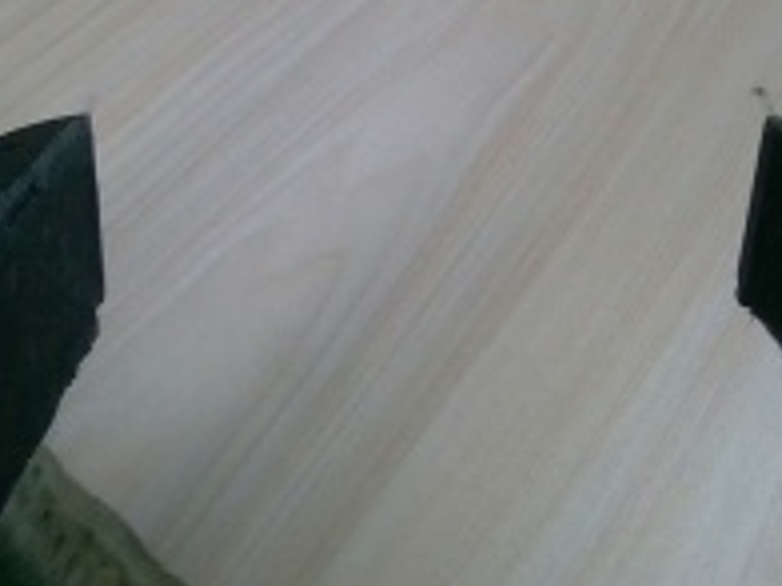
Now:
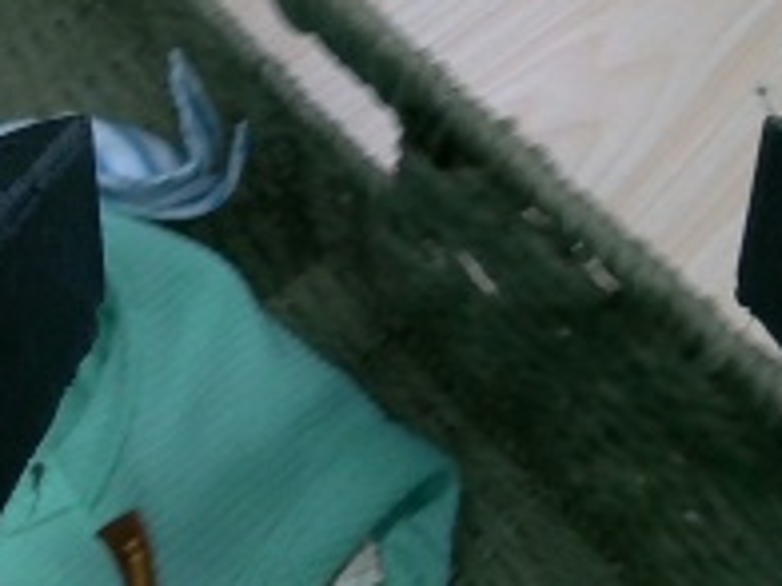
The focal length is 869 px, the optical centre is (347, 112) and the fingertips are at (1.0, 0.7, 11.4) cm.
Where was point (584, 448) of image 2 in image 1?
out of view
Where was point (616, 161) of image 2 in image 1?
[362, 295]
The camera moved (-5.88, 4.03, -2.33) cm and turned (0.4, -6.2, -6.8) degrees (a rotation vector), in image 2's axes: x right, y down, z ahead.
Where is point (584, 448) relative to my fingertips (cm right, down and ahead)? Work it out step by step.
Match in image 1: out of view, so can't triangulate
Estimated depth ≈ 17.6 cm
Right of the camera = (x - centre x) * depth / focal length = (584 - 347) * 17.6 / 869 = 4.8 cm
Down from the camera = (y - centre y) * depth / focal length = (448 - 112) * 17.6 / 869 = 6.8 cm
From the fingertips = (right, down, depth) - fingertips = (4.8, 6.8, 17.6) - (1.0, 0.7, 11.4) = (3.8, 6.1, 6.2) cm
Between the fingers? no
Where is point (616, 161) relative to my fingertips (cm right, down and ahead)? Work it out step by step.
Match in image 1: (362, 295)
Lens distortion: small
With the camera's turn undone = (362, 295) rotated by (-0.4, 6.2, 6.8) degrees = (434, 309)
Disparity in x = 434 - 616 = -182 px
Pixels from centre = 434 - 347 = 87 px
Depth = (focal length * move right - pixels from centre * move ahead) / disparity = (869 * (-5.88) - 87 * (-2.33)) / (-182) = (-5109.72 - (-202.71)) / (-182) = -4907.01 / (-182) = 27.0 cm
Right of the camera = (x - centre x) * depth / focal length = (616 - 347) * 27.0 / 869 = 8.4 cm
Down from the camera = (y - centre y) * depth / focal length = (161 - 112) * 27.0 / 869 = 1.5 cm
From the fingertips = (right, down, depth) - fingertips = (8.4, 1.5, 27.0) - (1.0, 0.7, 11.4) = (7.4, 0.8, 15.6) cm
Between the fingers? no
